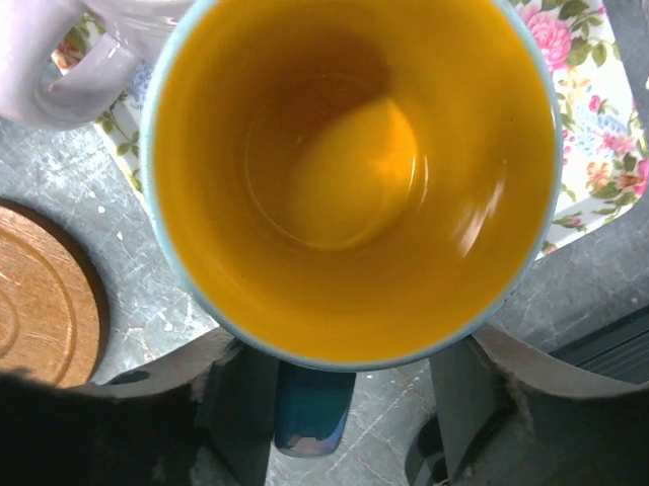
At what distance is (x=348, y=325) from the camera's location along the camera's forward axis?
0.095 meters

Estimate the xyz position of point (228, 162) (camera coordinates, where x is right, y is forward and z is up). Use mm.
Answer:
(-23, 108, 19)

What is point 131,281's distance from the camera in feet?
0.680

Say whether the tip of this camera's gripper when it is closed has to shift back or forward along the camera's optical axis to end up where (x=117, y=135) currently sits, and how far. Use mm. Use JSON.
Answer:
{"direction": "forward", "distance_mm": 34}

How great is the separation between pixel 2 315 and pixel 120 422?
0.193 metres

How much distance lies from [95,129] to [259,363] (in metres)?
0.146

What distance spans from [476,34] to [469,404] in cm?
7.4

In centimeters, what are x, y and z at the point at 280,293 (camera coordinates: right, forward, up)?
(-1.0, 10.1, -1.1)

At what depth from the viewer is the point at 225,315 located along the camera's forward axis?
0.086m

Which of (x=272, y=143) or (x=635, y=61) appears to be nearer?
(x=272, y=143)

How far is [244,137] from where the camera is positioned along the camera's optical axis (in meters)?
0.113

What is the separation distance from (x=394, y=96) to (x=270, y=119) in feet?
0.110

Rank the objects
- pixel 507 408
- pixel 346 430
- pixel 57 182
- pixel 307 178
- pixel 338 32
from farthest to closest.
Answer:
pixel 346 430 > pixel 57 182 > pixel 307 178 > pixel 338 32 > pixel 507 408

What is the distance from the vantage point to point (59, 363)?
0.666ft

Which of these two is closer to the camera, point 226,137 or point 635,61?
point 226,137

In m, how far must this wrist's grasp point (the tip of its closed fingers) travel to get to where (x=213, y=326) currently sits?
0.093

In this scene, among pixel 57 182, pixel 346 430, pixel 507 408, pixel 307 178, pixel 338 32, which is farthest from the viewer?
pixel 346 430

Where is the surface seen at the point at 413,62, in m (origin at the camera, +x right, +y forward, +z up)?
(0.021, 0.102, 0.043)

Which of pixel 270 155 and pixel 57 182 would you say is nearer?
pixel 270 155

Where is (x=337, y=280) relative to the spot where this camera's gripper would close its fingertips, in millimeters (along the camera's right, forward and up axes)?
(-8, -39, 8)

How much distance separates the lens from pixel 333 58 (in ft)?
0.355

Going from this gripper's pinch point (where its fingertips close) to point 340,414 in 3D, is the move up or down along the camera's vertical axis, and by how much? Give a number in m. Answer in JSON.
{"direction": "down", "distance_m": 0.027}

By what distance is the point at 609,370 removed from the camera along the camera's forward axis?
194 mm

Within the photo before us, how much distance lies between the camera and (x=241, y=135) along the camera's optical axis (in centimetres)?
11.2

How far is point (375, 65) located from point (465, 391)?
0.080m

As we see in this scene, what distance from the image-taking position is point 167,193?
0.275 ft

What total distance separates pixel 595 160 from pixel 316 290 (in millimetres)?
176
